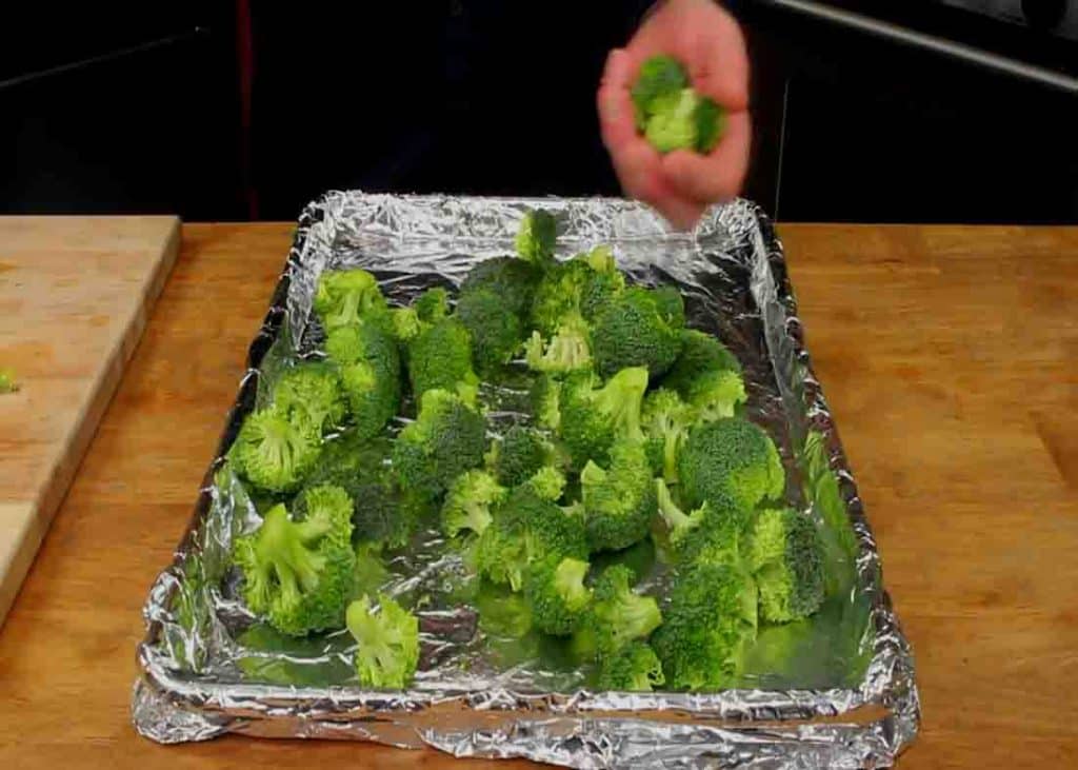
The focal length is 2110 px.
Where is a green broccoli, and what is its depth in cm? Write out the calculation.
Location: (300, 563)
Opposite edges: (277, 629), (328, 487)
Size in pixels = sqrt((328 - 277)^2 + (629 - 487)^2) = 151 px
True size ≈ 6.8 cm
Depth = focal length * true size / size in pixels = 2110 * 6.8 / 151 = 95.0 cm
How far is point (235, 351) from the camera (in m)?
1.139
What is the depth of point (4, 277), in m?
1.172
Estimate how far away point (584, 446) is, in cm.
103.1
